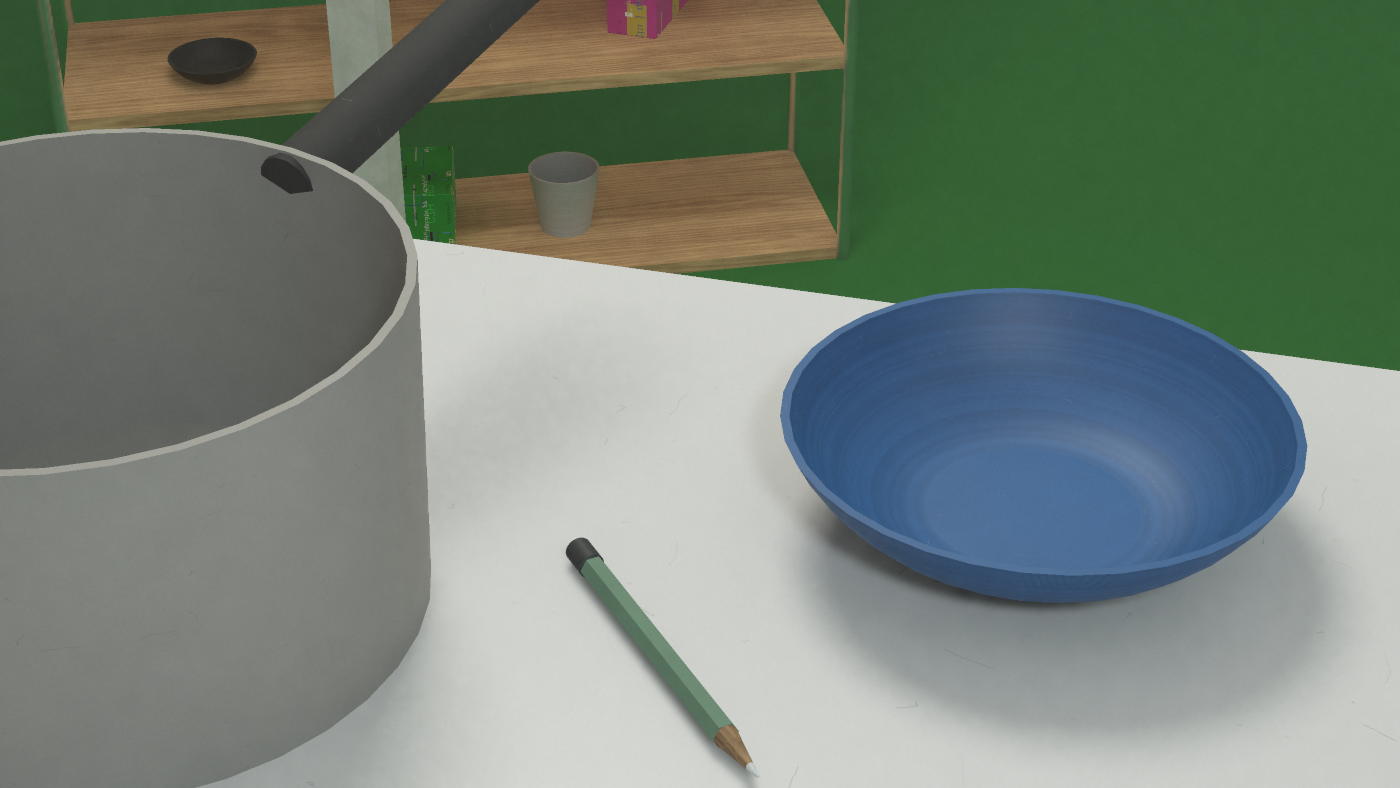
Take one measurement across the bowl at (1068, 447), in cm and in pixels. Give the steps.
Real size ~ 16.4 cm
Opposite edges: (782, 427), (1304, 464)
Size in the image = sqrt((1304 - 782)**2 + (464 - 427)**2) = 523 px
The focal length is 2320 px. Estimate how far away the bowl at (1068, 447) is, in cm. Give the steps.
Distance from the camera = focal length * real size / size in the image = 2320 * 16.4 / 523 = 72.7 cm
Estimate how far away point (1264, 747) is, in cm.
67.5
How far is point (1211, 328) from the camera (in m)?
2.646
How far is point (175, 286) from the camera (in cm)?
78.3
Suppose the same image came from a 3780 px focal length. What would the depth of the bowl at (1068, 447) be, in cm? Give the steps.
Distance from the camera = focal length * real size / size in the image = 3780 * 16.4 / 523 = 118.5 cm
